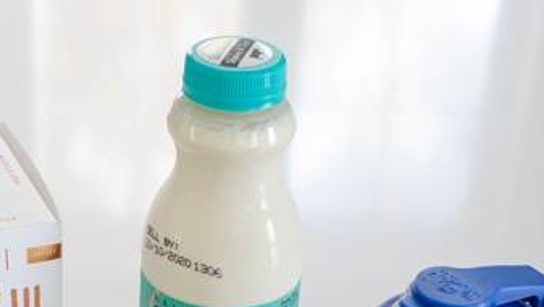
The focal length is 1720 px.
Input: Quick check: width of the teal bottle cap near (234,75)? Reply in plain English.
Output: The teal bottle cap near (234,75) is approximately 40 mm in width.
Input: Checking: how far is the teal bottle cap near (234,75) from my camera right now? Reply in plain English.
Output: Relative to the camera, the teal bottle cap near (234,75) sits at a depth of 676 mm.
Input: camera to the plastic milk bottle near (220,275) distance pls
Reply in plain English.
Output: The distance from the camera to the plastic milk bottle near (220,275) is 715 mm.
